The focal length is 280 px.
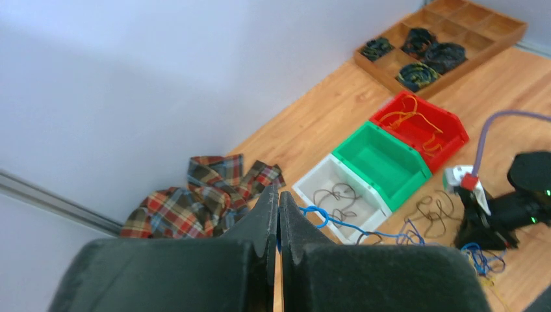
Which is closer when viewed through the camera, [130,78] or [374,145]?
[130,78]

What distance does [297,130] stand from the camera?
0.818m

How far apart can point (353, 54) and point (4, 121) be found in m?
0.878

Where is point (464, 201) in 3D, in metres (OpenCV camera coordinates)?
(0.305, 0.070, 0.459)

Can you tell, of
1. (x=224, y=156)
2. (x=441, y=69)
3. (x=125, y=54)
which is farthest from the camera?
(x=224, y=156)

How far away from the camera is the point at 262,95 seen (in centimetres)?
79.9

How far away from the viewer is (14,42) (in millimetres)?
451

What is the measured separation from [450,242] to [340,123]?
39.2 cm

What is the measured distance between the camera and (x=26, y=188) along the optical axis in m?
0.580

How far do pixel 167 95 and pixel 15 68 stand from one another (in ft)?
0.848

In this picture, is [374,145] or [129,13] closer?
[129,13]

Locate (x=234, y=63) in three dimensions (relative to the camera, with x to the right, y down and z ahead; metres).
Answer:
(-0.114, -0.236, 0.691)

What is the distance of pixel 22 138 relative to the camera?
534mm

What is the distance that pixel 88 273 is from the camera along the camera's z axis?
0.104 ft

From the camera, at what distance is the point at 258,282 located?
1.83 inches

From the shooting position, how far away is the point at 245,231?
0.087 meters

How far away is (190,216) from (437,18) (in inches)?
35.58
